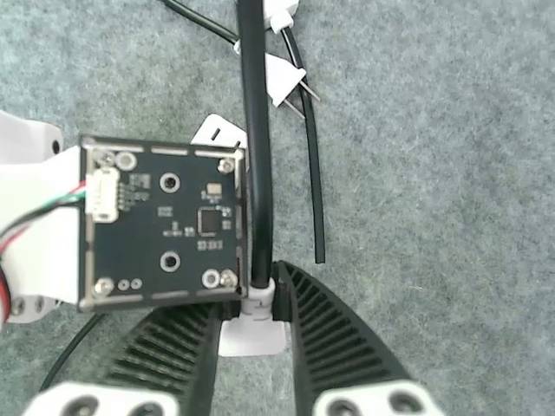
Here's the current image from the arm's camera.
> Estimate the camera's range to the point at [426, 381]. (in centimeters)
21.6
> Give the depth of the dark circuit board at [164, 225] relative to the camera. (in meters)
0.100
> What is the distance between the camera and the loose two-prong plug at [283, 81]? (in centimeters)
21.1
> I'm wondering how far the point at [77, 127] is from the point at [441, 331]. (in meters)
0.231
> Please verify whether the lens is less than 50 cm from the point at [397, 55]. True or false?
True.
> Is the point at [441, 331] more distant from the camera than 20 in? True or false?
False.
